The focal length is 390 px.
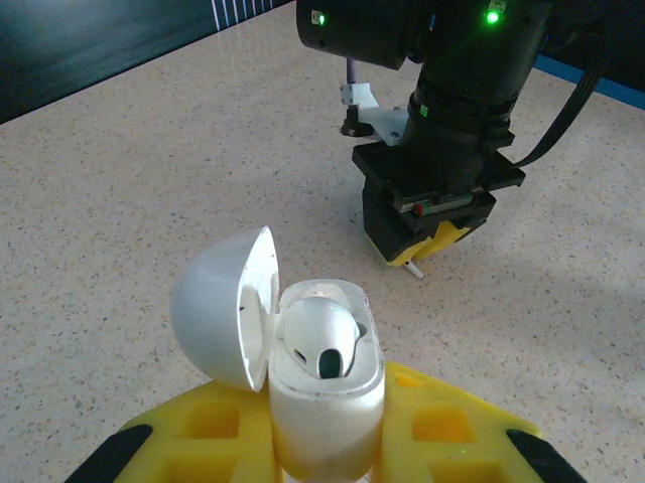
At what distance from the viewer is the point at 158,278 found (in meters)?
0.322

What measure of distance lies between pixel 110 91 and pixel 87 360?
1.162 ft

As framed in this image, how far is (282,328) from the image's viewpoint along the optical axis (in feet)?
0.254

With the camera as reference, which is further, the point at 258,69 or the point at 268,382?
the point at 258,69

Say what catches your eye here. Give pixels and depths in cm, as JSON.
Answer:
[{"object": "open charging case", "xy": [325, 397], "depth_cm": 6.4}]

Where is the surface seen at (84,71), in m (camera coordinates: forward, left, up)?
(0.480, 0.295, 0.209)

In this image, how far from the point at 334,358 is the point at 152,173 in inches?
15.01

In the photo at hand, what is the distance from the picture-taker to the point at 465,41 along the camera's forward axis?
0.625 ft

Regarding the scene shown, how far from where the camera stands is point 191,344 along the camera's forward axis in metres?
0.069

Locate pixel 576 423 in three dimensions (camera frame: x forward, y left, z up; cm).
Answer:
(26.0, -17.1, -12.2)

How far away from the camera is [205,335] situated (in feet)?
0.221

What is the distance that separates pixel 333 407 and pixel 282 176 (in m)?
0.350

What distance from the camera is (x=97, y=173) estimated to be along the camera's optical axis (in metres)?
0.395

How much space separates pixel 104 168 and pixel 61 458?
0.270 meters

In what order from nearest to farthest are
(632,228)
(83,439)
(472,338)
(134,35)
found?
(83,439), (472,338), (632,228), (134,35)

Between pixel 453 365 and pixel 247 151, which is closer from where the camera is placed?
pixel 453 365

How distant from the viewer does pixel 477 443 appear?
0.062 metres

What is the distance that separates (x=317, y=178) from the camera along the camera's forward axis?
0.397 metres
